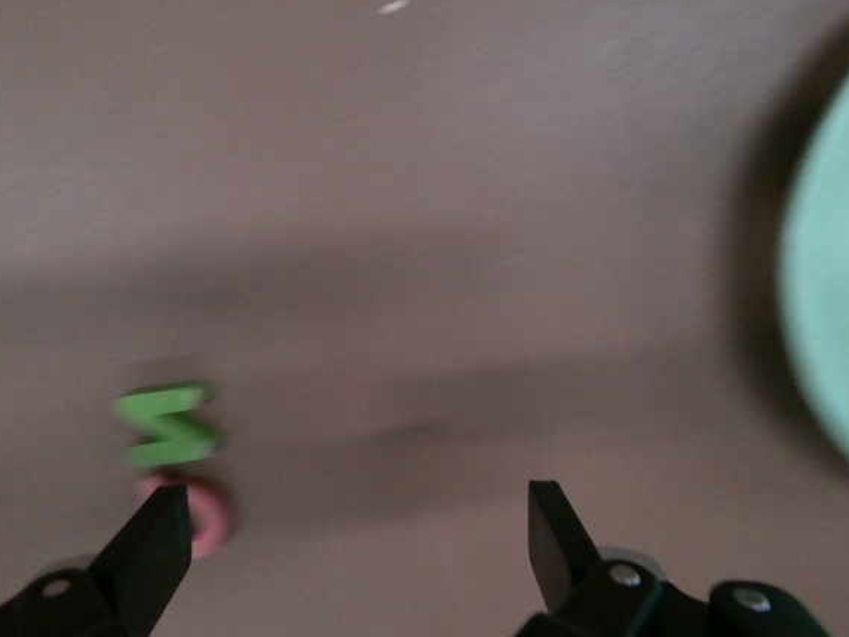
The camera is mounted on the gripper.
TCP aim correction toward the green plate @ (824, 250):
right by 0.155 metres, then up by 0.067 metres
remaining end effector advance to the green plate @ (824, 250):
0.034 metres
